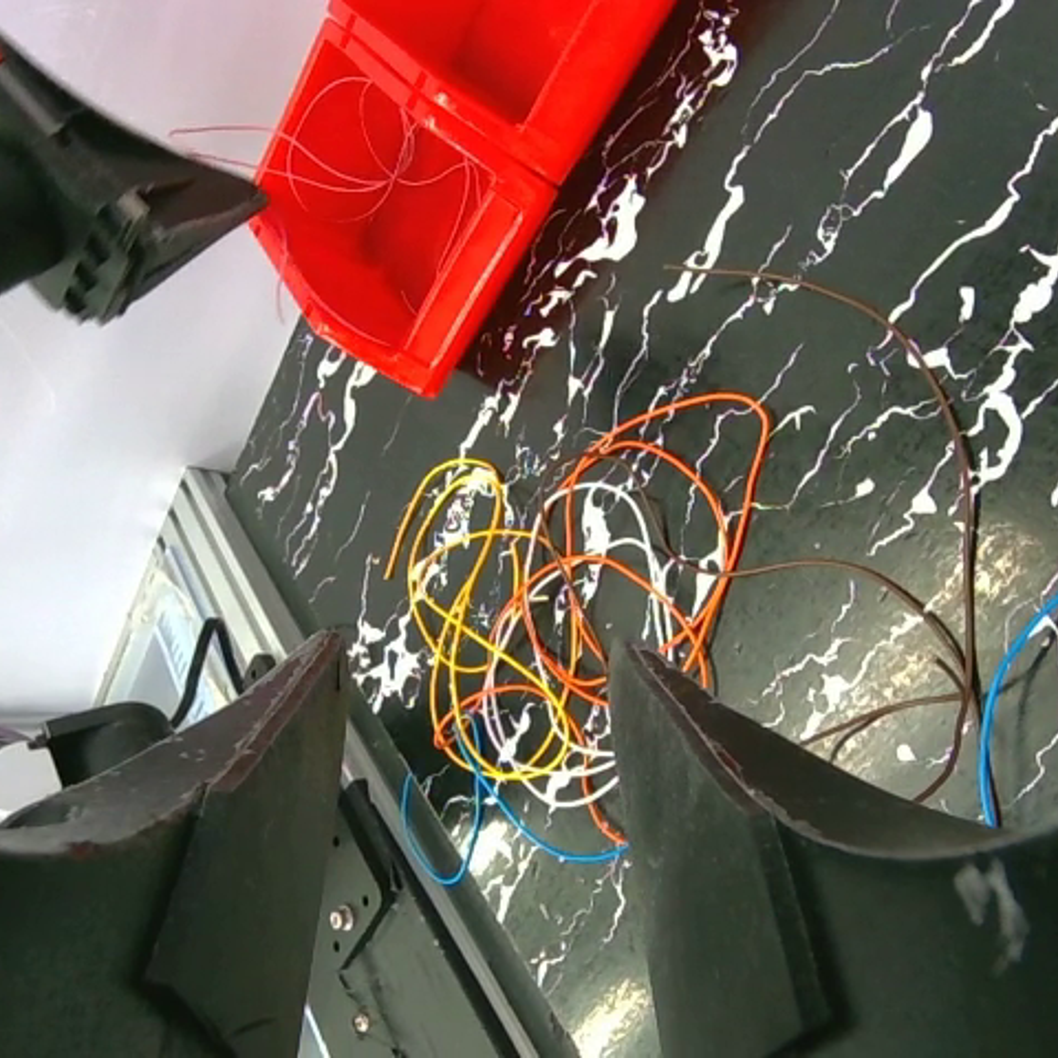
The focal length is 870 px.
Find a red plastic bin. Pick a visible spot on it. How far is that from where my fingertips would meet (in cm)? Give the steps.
Where the fingertips would meet: pixel (476, 651), depth ≈ 14.9 cm
Red plastic bin: pixel (397, 225), depth ≈ 52.4 cm
Ahead = object depth − fingertip depth = 52.4 − 14.9 = 37.5 cm
Right of the fingertips ≈ -5.3 cm
Down from the fingertips ≈ -21.0 cm
Distance = √(ahead² + right² + down²) = √(37.5² + (-5.3)² + (-21.0)²) = 43.3 cm
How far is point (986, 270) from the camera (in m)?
0.279
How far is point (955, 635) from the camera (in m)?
0.274
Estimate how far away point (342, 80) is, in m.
0.479
